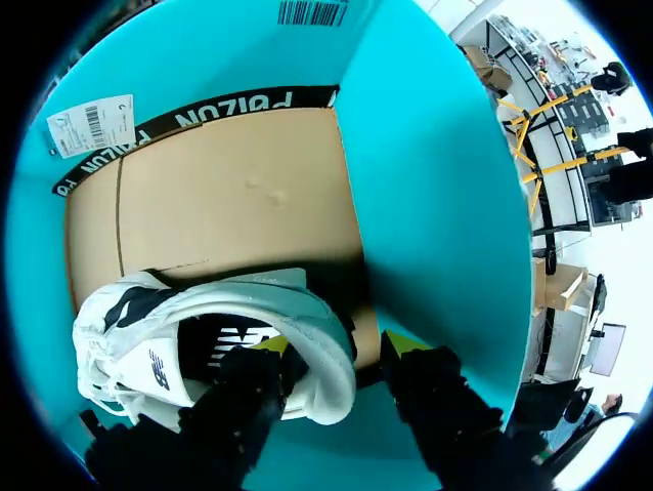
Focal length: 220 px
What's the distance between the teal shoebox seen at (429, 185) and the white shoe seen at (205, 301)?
12 cm

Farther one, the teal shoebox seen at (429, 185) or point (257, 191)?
Point (257, 191)

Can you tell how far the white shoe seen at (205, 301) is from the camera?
9 cm

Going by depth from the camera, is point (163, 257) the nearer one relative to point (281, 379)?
Nope

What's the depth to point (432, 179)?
9 cm

